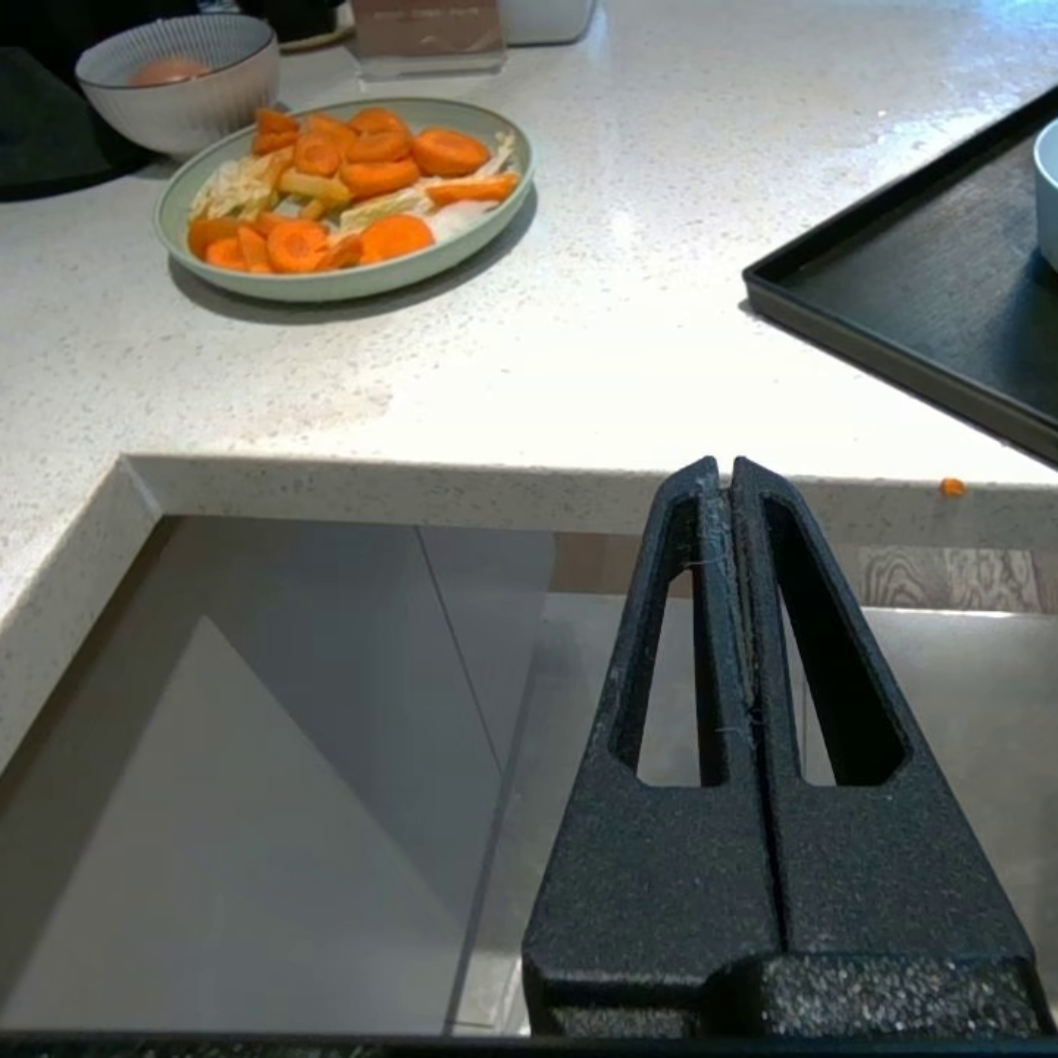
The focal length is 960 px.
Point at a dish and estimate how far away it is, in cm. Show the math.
Position in the image: (456, 210)
Edge pixels: (157, 226), (530, 176)
Size in the image = √((530 − 157)² + (226 − 176)²) = 376 px
Actual size ≈ 19.0 cm
Depth = focal length × actual size ÷ size in the image = 960 × 19.0 ÷ 376 = 48.5 cm
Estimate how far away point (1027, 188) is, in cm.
49.1
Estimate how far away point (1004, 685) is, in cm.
122.0
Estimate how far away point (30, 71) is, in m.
0.565
